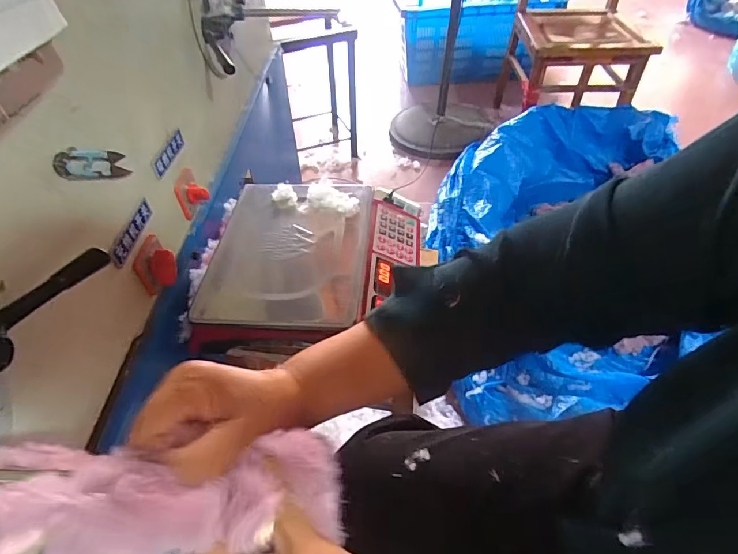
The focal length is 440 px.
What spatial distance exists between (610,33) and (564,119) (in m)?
0.37

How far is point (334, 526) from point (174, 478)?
92 mm

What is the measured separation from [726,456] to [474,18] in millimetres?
2164

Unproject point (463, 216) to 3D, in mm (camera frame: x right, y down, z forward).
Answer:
(268, -170, 1234)

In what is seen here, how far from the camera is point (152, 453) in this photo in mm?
237

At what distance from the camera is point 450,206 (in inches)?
50.01

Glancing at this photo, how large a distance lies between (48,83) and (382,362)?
38.8 centimetres

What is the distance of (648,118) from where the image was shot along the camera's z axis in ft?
4.91

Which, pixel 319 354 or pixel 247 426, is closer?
pixel 247 426

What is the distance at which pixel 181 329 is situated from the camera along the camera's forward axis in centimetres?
61.5

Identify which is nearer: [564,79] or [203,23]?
[203,23]

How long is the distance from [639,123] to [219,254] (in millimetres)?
1494

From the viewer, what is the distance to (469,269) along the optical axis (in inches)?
13.07

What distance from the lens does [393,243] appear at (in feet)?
2.36

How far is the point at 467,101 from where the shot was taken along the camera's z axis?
2.03 metres

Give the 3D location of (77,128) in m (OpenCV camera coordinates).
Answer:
(-0.290, -0.148, 0.435)

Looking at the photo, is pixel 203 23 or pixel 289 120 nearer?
pixel 203 23

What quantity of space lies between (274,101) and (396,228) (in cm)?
79.7

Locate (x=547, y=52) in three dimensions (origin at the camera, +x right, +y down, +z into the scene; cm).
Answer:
(61.6, -77.3, 150.6)

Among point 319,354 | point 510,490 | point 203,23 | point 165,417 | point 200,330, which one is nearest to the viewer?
point 165,417

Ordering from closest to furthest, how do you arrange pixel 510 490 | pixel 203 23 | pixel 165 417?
pixel 165 417 < pixel 510 490 < pixel 203 23

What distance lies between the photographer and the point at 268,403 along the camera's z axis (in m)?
0.27

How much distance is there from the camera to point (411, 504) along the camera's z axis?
1.327 feet
